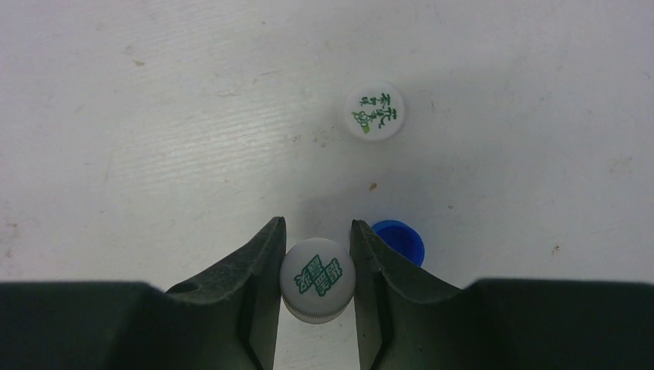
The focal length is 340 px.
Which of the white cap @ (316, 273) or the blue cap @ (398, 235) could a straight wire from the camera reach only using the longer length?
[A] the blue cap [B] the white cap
[A] the blue cap
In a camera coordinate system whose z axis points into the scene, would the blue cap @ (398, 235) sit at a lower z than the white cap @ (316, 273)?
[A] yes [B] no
[B] no
